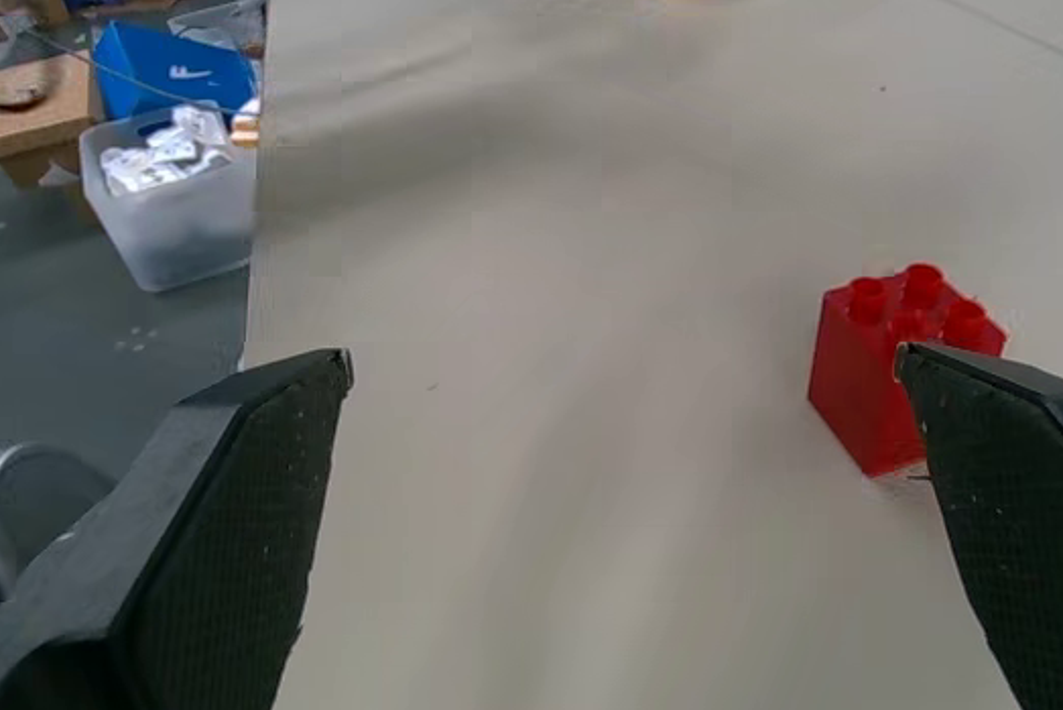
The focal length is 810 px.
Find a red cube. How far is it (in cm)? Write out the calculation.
Position in the image: (870, 318)
Endpoints: (834, 430), (944, 281)
Apparent size = sqrt((944 - 834)^2 + (430 - 281)^2) = 185 px
Real size: about 4.6 cm
Distance from the camera = focal length * real size / apparent size = 810 * 4.6 / 185 = 20.1 cm
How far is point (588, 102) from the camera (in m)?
0.38
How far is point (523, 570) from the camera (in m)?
0.19
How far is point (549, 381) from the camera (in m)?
0.24
